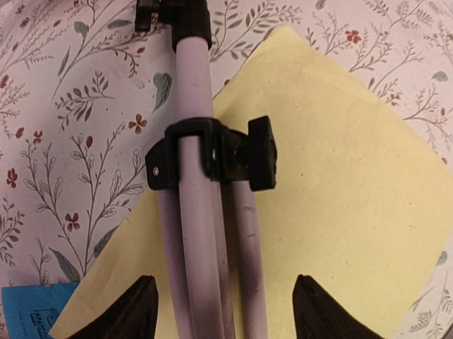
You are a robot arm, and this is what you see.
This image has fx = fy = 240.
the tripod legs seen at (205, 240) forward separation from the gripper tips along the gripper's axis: 1.0 cm
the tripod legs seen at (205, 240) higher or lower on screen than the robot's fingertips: higher
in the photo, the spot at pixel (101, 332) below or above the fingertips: below
